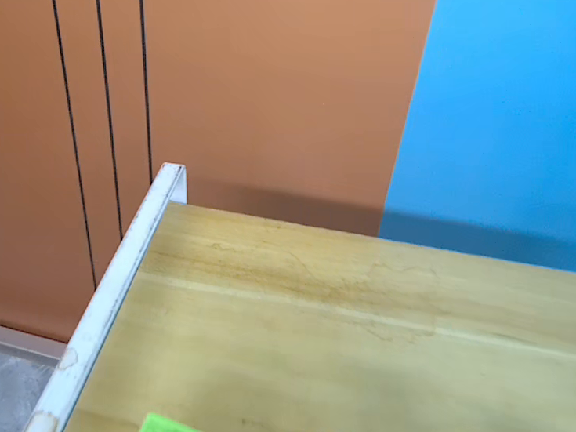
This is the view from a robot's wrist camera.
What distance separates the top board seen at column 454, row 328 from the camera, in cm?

25.2 cm

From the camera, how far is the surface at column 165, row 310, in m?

0.238 m

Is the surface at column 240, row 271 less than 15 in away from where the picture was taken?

yes

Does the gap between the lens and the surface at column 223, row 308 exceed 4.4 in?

yes

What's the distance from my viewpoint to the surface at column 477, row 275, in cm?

28.0 cm

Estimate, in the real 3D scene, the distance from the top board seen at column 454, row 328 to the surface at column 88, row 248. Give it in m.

0.397 m

